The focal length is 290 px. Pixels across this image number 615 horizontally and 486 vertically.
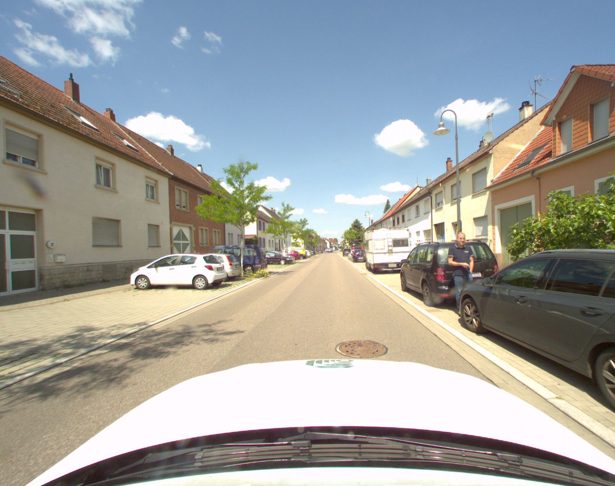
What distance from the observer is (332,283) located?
1296cm

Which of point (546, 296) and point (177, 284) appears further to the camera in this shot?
point (177, 284)

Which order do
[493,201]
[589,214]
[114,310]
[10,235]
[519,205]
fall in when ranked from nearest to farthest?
[589,214]
[114,310]
[10,235]
[519,205]
[493,201]

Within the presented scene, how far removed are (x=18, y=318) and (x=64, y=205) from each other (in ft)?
27.1

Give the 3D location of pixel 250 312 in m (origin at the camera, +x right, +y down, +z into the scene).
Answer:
(-1.41, 1.74, 7.43)

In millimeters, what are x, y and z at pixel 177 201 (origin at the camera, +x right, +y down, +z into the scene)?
(-10278, -3271, 24018)

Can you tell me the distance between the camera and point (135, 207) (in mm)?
18766

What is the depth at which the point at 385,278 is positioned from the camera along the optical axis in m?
14.5

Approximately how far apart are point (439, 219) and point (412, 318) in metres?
20.9

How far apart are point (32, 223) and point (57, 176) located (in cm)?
227

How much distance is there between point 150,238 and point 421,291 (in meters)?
18.4

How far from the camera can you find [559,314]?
2962 millimetres

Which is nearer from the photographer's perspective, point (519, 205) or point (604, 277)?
point (604, 277)

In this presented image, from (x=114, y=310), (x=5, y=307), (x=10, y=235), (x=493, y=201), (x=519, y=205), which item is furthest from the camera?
(x=493, y=201)

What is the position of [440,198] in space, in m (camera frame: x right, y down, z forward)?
(11.64, -3.82, 24.74)

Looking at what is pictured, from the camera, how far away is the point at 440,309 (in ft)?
22.3

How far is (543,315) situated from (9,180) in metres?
16.4

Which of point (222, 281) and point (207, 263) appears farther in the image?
point (222, 281)

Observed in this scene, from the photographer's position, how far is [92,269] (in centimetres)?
1512

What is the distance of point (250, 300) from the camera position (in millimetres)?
9385

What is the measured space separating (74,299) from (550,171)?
1879 cm

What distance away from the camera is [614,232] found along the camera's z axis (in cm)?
631

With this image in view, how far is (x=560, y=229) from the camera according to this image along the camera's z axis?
22.1ft
